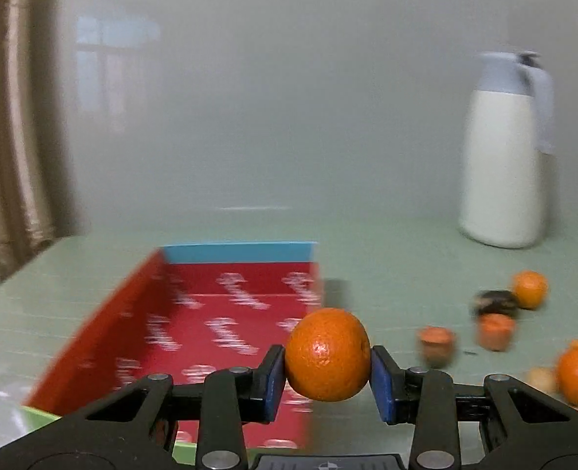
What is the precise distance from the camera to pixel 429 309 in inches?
12.69

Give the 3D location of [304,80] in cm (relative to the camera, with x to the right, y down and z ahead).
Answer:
(2.0, -23.4, 52.0)

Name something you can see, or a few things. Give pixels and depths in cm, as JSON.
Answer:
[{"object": "open red-lined box", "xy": [211, 320], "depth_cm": 32.9}, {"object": "counter", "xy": [378, 261], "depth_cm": 42.5}, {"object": "orange", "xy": [327, 354], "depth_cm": 12.4}]

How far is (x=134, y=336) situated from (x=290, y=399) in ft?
0.497

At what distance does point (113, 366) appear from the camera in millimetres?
253

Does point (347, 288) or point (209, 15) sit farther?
point (209, 15)

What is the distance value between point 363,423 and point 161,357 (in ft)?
0.561

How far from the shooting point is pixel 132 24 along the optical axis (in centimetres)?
52.3

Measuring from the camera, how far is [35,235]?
60.2 centimetres

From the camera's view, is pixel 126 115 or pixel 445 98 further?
pixel 126 115

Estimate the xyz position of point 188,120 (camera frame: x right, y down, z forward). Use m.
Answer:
(-0.166, -0.188, 0.567)

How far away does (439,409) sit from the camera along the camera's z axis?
74mm

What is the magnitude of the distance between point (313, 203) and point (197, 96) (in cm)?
25.9

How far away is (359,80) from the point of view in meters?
0.507

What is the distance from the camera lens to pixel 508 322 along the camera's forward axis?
0.819 ft

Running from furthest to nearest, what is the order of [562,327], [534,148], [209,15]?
[209,15] > [534,148] > [562,327]

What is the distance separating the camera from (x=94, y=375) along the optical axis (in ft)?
0.748

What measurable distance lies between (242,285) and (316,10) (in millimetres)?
416
